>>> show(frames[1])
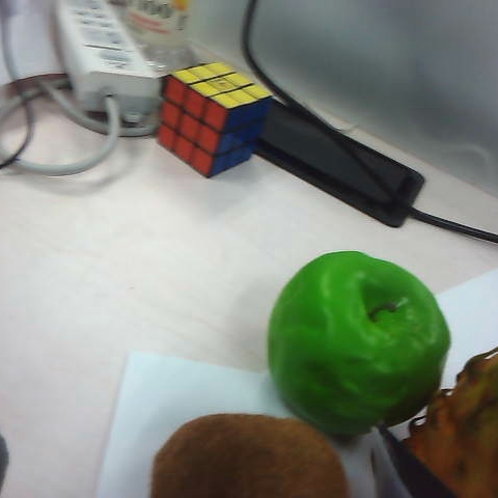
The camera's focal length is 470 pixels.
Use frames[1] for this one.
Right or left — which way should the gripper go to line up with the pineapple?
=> right
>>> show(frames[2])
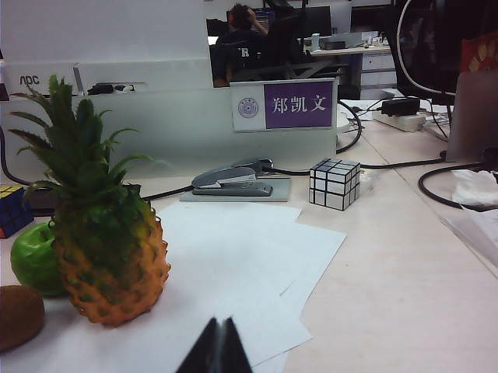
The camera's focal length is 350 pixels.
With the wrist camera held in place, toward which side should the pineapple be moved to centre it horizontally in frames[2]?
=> right
